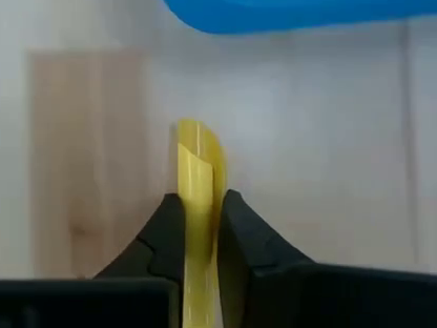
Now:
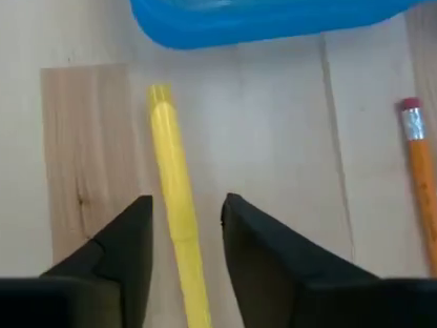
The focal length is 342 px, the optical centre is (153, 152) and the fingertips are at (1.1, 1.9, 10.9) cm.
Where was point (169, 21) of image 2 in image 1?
out of view
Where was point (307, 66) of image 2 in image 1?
[382, 61]
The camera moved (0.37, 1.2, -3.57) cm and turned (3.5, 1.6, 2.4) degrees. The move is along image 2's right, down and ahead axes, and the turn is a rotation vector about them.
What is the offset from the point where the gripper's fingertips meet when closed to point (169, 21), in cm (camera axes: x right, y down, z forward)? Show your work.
Match in image 1: out of view, so can't triangulate
Depth ≈ 13.2 cm
Right of the camera = (x − centre x) × depth / focal length = (169 − 153) × 13.2 / 342 = 0.6 cm
Down from the camera = (y − centre y) × depth / focal length = (21 − 152) × 13.2 / 342 = -5.1 cm
Offset = (right, down, depth) − fingertips = (0.6, -5.1, 13.2) − (1.1, 1.9, 10.9) = (-0.5, -7.0, 2.3) cm
Between the fingers? no
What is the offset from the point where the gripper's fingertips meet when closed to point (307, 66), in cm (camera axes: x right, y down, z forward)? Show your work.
Match in image 1: (382, 61)
Lens distortion: small
With the camera's turn undone = (382, 61) rotated by (-3.5, -1.6, -2.4) degrees = (362, 75)
Disparity in x = 362 − 307 = 55 px
Pixels from centre = 362 − 153 = 209 px
Depth = (focal length × move right − pixels from centre × move ahead) / disparity = (342 × 0.37 − 209 × (-3.57)) / 55 = (126.54 − (-746.13)) / 55 = 872.67 / 55 = 15.9 cm
Right of the camera = (x − centre x) × depth / focal length = (307 − 153) × 15.9 / 342 = 7.2 cm
Down from the camera = (y − centre y) × depth / focal length = (66 − 152) × 15.9 / 342 = -4.0 cm
Offset = (right, down, depth) − fingertips = (7.2, -4.0, 15.9) − (1.1, 1.9, 10.9) = (6.1, -5.9, 5.0) cm
Between the fingers? no
